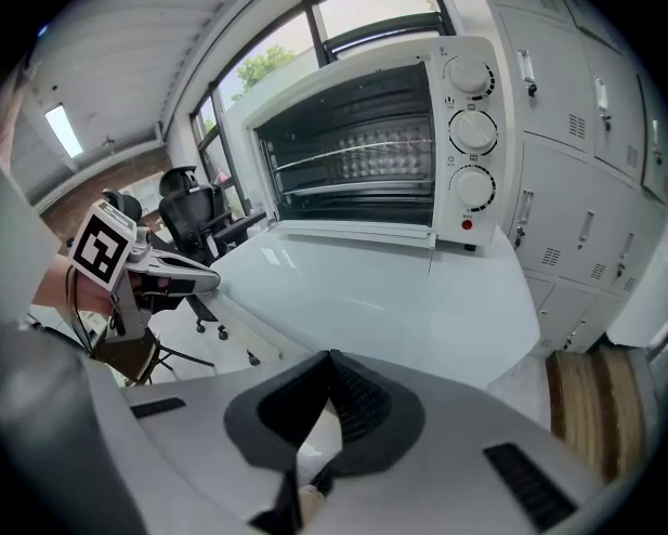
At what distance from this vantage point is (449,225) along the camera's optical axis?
178 millimetres

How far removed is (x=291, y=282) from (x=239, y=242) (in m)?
0.521

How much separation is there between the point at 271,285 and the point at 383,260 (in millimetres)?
170

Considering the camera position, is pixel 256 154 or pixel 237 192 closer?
pixel 256 154

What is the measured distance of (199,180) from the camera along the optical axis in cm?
215.1

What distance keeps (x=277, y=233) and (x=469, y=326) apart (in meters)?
0.431

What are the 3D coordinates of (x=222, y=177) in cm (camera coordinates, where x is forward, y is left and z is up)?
(215.1, 179.2, 147.3)

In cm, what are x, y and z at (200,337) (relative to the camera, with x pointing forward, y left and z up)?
(99.9, 103.3, -53.9)

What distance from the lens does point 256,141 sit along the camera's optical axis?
10.47 inches

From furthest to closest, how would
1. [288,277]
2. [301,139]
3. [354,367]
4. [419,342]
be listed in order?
1. [301,139]
2. [288,277]
3. [419,342]
4. [354,367]

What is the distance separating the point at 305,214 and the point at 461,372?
0.396 metres

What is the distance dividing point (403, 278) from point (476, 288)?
3.46 inches

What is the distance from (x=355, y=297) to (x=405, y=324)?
63mm

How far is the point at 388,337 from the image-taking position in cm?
13.6

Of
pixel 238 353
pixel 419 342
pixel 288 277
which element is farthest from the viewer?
pixel 238 353

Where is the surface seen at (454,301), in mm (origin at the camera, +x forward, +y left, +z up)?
(147, -126, -35)

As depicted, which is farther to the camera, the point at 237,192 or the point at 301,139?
the point at 237,192

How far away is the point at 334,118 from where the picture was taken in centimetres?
30.6

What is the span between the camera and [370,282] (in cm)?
20.0

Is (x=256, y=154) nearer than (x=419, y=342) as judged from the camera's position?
No

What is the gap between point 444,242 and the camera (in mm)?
234

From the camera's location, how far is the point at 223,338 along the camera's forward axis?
3.155 feet

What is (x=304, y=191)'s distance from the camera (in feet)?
1.041
